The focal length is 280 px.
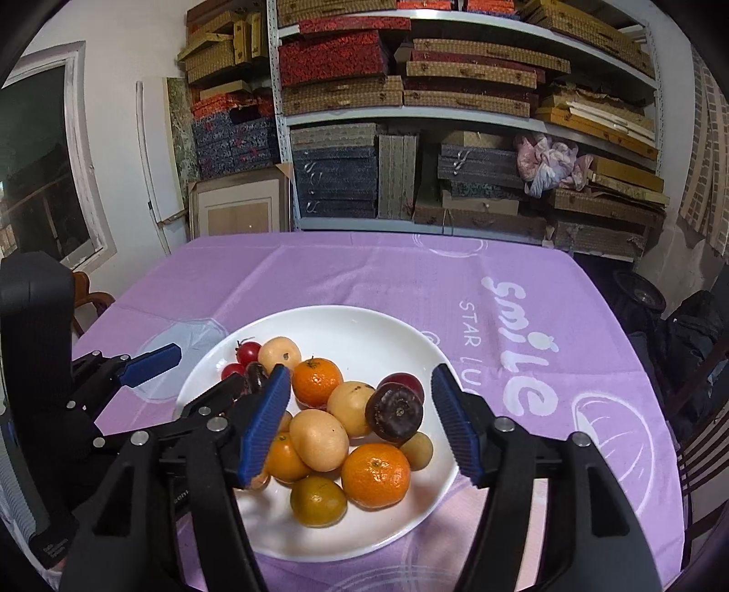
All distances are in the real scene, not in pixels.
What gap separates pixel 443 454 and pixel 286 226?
4.033ft

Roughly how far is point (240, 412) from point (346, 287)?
0.345 meters

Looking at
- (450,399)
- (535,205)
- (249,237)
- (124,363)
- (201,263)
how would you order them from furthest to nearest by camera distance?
(535,205) → (249,237) → (201,263) → (124,363) → (450,399)

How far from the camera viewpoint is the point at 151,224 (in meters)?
1.142

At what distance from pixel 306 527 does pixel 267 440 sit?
13.8cm

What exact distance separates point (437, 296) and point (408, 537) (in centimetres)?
30.9

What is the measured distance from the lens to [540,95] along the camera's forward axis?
811mm

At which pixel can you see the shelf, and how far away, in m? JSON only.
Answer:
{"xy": [456, 114], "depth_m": 0.909}

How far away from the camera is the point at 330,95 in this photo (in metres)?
0.950

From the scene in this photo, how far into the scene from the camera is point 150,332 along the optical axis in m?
0.358

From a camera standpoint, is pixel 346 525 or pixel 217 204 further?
pixel 217 204

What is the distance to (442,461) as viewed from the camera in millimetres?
175

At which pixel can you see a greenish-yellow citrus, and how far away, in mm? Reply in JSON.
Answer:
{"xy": [319, 501], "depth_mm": 143}

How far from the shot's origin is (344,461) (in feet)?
0.557

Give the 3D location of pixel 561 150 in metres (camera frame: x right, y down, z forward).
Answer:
(0.861, -0.639, 0.835)

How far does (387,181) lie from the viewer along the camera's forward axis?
46.62 inches

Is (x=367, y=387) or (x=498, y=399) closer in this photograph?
(x=367, y=387)

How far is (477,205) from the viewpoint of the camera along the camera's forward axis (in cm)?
109.5

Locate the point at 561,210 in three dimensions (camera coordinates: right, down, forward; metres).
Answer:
(0.876, -0.390, 0.940)
